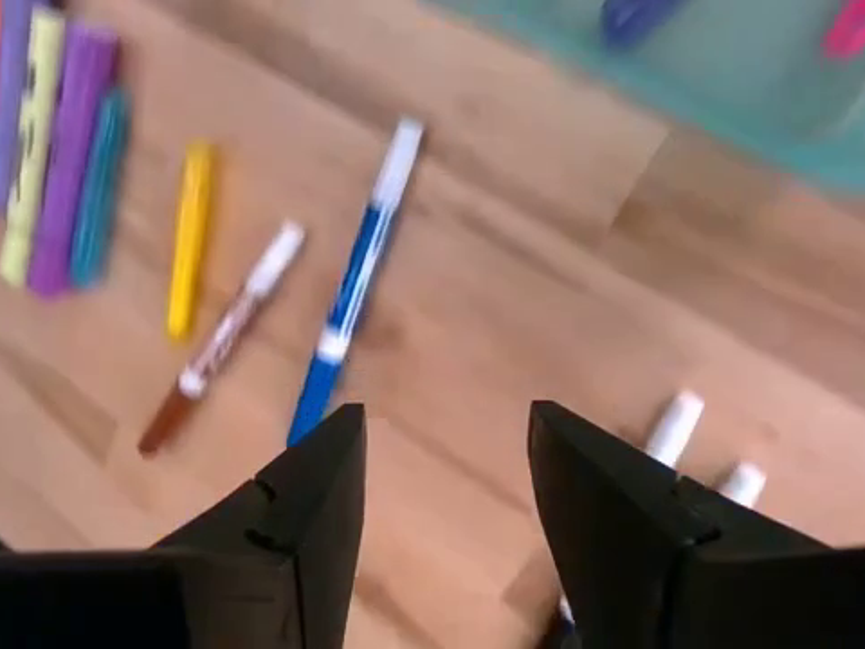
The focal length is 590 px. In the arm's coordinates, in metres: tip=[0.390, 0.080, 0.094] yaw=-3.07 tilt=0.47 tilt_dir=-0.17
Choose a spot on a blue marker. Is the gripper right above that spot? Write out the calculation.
Blue marker: pixel (334, 345)
Where the gripper would land: (561, 316)
Gap right in the picture ≈ -0.078 m
Gap up in the picture ≈ -0.016 m
Picture right, in the arm's axes = (cos(yaw), sin(yaw)) = (cos(-3.07), sin(-3.07)) = (-0.997, -0.072)
Picture up, in the arm's axes = (-sin(yaw), cos(yaw)) = (0.072, -0.997)
Move = gap right * picture right + gap up * picture up = -0.078 * (-0.997, -0.072) + (-0.016) * (0.072, -0.997) = (0.077, 0.022) m
Target = tip + move = (0.390, 0.080) + (0.077, 0.022) = (0.467, 0.102) m
Length of the move = sqrt(0.077^2 + 0.022^2) = 0.080 m
Lined up (within 0.02 m)? 0.080 >= 0.02, so no
